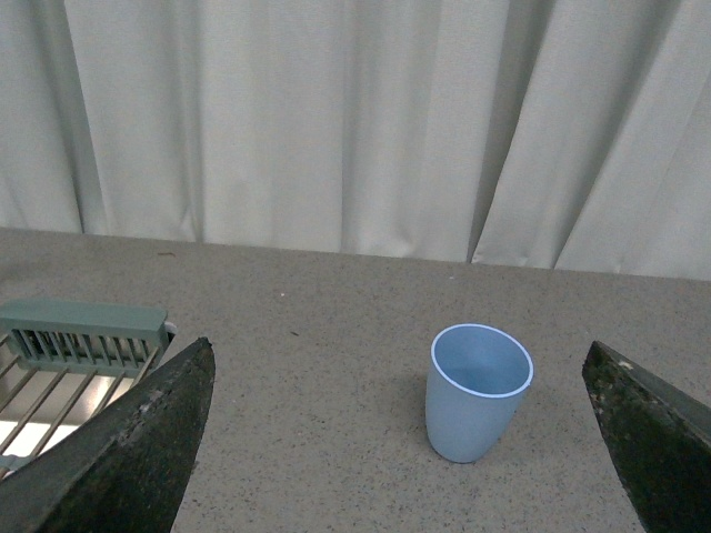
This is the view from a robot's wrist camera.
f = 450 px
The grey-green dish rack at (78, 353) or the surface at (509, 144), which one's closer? The grey-green dish rack at (78, 353).
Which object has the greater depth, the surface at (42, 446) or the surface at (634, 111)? The surface at (634, 111).
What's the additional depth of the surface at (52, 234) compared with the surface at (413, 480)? 29.7 centimetres.
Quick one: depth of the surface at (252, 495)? 34.8 centimetres.
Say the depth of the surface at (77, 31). 51.0 centimetres.
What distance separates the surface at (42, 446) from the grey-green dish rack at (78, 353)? 11.6 centimetres.
